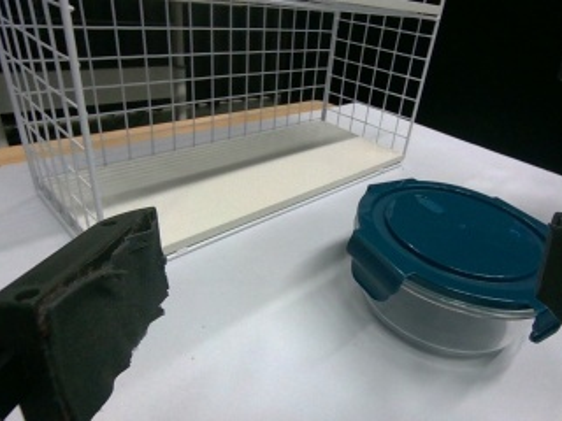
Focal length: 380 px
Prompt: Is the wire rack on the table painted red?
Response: No, it's white.

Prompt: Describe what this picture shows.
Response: A clear round container with a teal-blue lid sits on a white surface beside a white wire rack, with dark gripper fingers at the edges of the view.

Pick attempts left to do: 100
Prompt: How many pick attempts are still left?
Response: 100 pick attempts.

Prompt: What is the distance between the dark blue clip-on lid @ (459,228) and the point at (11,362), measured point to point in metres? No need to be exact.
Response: Close to 0.25 metres.

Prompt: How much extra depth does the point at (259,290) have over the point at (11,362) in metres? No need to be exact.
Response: Something like 0.23 metres.

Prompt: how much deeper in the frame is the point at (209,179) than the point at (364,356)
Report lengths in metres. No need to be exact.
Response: Around 0.16 metres, I think.

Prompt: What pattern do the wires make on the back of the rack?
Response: A square grid.

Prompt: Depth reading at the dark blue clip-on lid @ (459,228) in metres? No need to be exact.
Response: It's 0.25 metres away.

